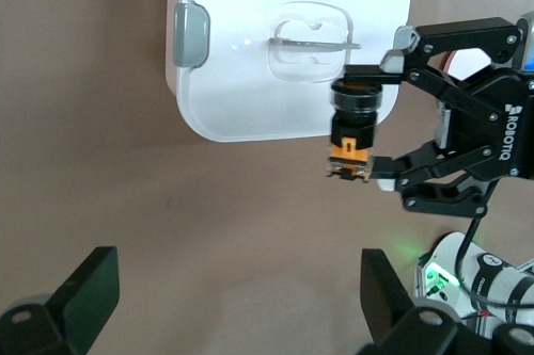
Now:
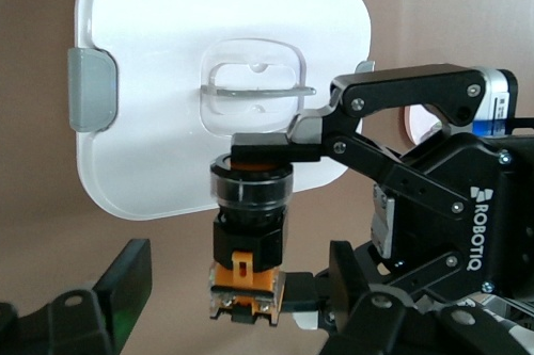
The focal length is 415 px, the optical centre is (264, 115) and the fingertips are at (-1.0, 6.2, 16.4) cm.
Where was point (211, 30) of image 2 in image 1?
out of view
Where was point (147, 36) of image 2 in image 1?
out of view
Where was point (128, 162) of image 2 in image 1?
[215, 94]
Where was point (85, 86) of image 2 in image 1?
[187, 33]
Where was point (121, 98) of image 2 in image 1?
[211, 44]
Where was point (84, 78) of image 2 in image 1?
[187, 26]
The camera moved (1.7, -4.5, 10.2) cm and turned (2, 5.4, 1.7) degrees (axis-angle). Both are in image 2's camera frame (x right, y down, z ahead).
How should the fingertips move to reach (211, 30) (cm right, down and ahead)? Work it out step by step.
Match in image 1: out of view, so can't triangulate
Depth ≈ 37.1 cm
Right of the camera = (x − centre x) × depth / focal length = (211 − 264) × 37.1 / 415 = -4.7 cm
Down from the camera = (y − centre y) × depth / focal length = (30 − 115) × 37.1 / 415 = -7.6 cm
Offset = (right, down, depth) − fingertips = (-4.7, -7.6, 37.1) − (-1.0, 6.2, 16.4) = (-3.7, -13.8, 20.7) cm
If I closed now, would that point be between the fingertips? no
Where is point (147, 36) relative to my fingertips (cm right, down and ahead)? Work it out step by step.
Match in image 1: out of view, so can't triangulate
Depth ≈ 33.8 cm
Right of the camera = (x − centre x) × depth / focal length = (147 − 264) × 33.8 / 415 = -9.5 cm
Down from the camera = (y − centre y) × depth / focal length = (36 − 115) × 33.8 / 415 = -6.4 cm
Offset = (right, down, depth) − fingertips = (-9.5, -6.4, 33.8) − (-1.0, 6.2, 16.4) = (-8.5, -12.6, 17.4) cm
If I closed now, would that point be between the fingertips? no
